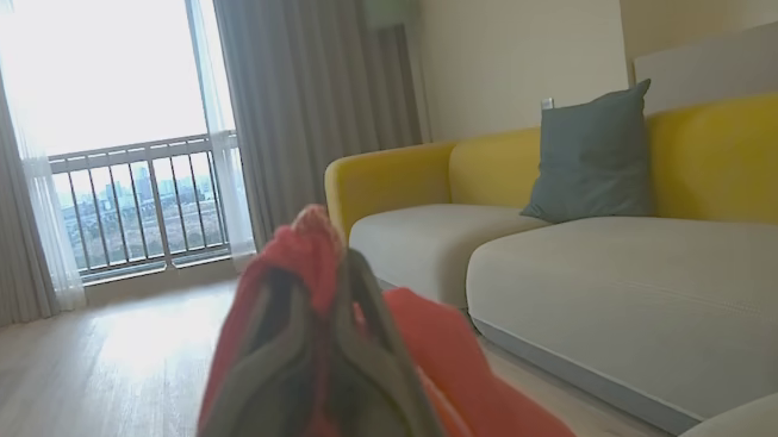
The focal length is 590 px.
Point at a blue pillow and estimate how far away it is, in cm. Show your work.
Position in the image: (593, 155)
Opposite edges: (539, 153), (649, 150)
Size in the image = sqrt((649 - 539)**2 + (153 - 150)**2) = 110 px
Real size ~ 36.4 cm
Depth = focal length * real size / size in the image = 590 * 36.4 / 110 = 195.2 cm
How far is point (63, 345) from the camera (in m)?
2.615
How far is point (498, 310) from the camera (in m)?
1.689
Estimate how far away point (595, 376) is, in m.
1.307
